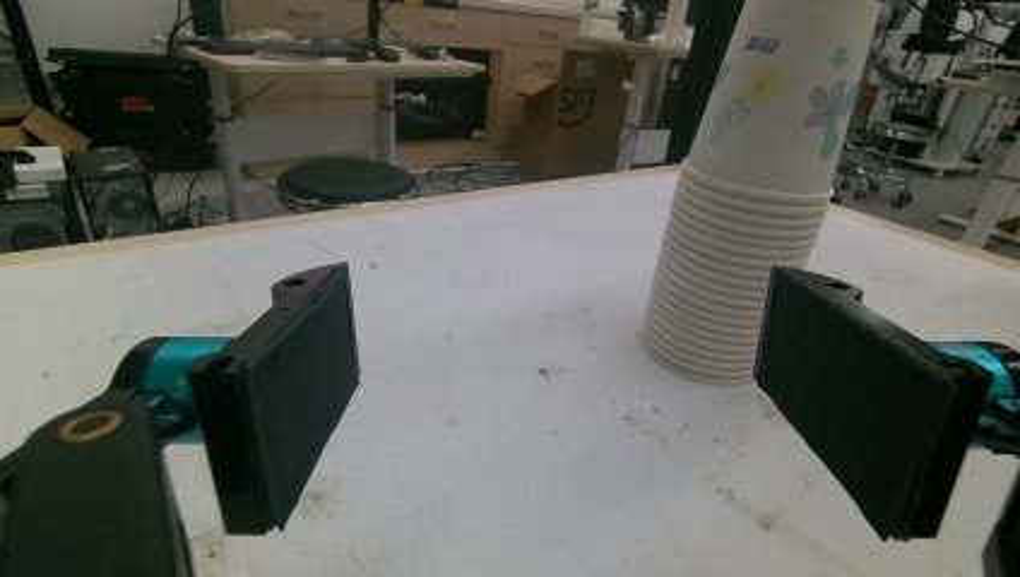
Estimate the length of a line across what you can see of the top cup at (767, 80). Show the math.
Actual size ≈ 5.8 cm
Opposite edges: (721, 67), (853, 106)
Size in the image = sqrt((853 - 721)^2 + (106 - 67)^2) = 138 px
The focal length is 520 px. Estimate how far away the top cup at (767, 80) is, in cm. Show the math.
Depth = focal length * actual size / size in the image = 520 * 5.8 / 138 = 21.9 cm
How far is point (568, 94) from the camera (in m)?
2.571
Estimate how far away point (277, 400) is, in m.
0.071
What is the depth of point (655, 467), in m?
0.222
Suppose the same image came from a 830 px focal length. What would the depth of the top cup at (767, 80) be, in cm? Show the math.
Depth = focal length * actual size / size in the image = 830 * 5.8 / 138 = 34.9 cm
